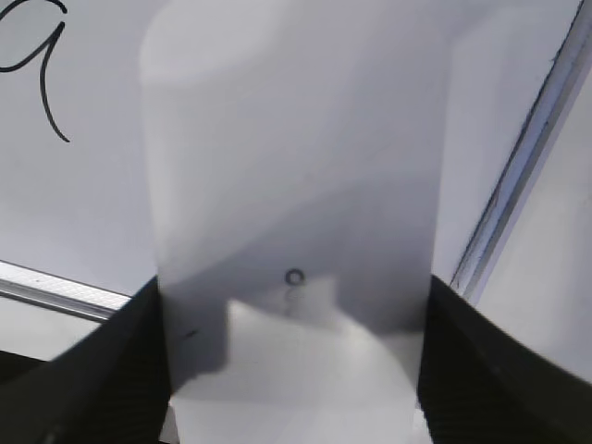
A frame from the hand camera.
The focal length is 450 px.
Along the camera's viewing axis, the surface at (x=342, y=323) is 99 mm out.
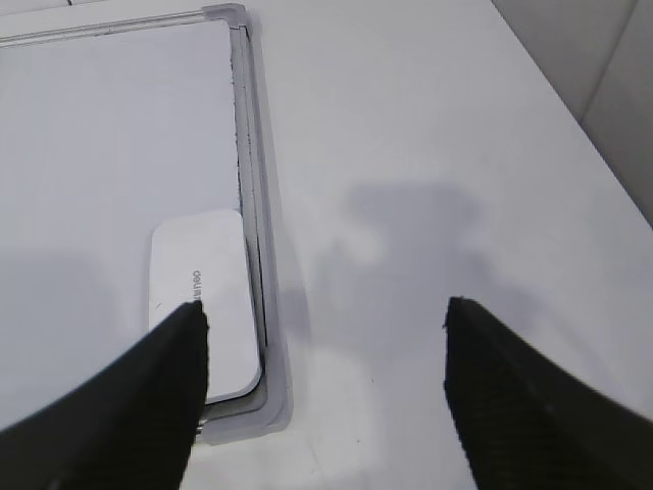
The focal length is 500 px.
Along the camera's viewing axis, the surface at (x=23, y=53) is 512 mm out.
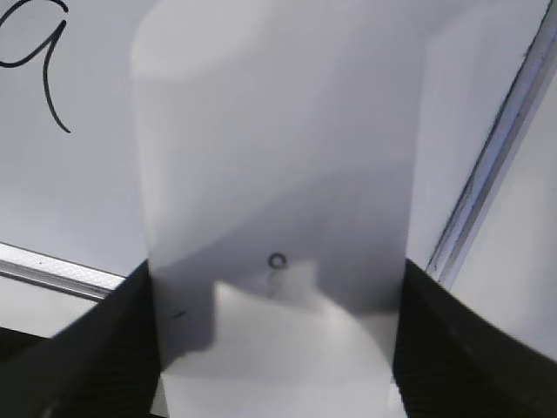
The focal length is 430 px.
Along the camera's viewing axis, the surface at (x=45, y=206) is 233 mm out.
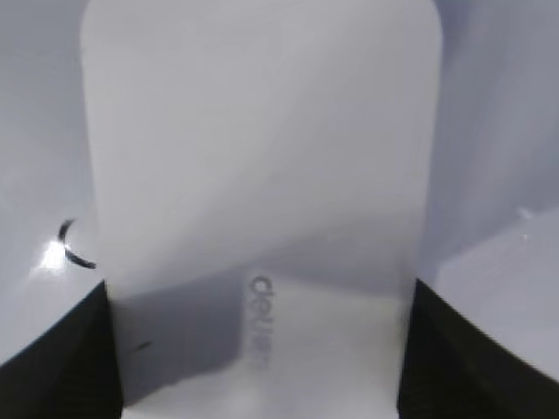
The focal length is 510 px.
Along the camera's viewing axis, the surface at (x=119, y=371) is 104 mm out.
